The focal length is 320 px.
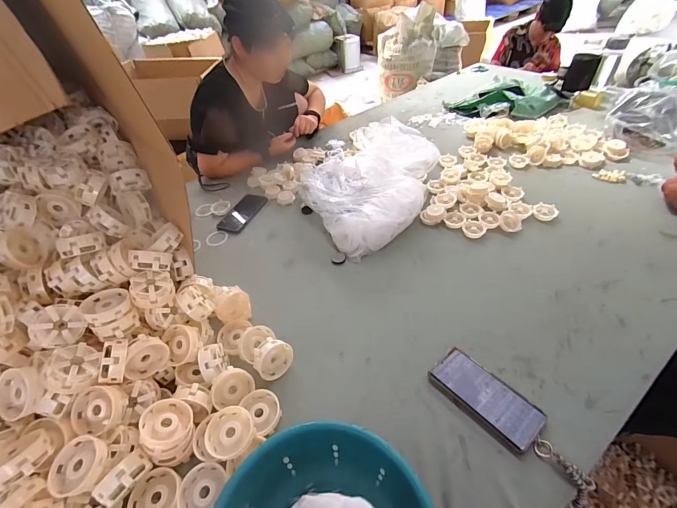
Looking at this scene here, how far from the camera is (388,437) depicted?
0.498 metres

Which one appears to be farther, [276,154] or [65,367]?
[276,154]

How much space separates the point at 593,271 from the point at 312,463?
0.711 m

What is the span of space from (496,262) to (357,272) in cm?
33.9

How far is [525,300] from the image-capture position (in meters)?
0.650

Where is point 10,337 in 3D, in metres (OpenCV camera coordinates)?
(-0.490, 0.125, 0.476)

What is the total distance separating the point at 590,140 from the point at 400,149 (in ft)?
2.217

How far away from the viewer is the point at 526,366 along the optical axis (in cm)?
56.7

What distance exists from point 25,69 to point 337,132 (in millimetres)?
964

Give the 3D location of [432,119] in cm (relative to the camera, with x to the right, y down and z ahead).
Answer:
(38.1, -54.6, 129.9)

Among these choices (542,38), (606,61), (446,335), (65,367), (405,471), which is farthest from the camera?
(542,38)

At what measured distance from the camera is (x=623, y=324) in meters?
0.605

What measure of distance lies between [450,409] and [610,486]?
0.575 m

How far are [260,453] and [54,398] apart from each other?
0.298 meters

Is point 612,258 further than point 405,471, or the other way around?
point 612,258

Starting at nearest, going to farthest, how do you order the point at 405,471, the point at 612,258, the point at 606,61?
1. the point at 405,471
2. the point at 612,258
3. the point at 606,61

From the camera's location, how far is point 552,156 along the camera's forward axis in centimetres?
99.8

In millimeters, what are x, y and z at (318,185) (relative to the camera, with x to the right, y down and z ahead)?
(-55, -191, 889)

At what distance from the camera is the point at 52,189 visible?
57.4 centimetres

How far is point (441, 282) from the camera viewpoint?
0.738 metres

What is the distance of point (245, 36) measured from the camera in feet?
3.141

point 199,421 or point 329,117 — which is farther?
point 329,117

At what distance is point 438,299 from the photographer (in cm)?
70.3
